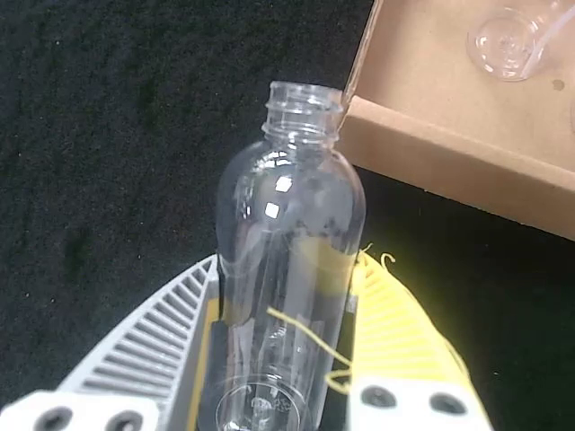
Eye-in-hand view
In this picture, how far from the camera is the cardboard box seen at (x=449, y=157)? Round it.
Around 16 cm
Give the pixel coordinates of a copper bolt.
Not in this picture
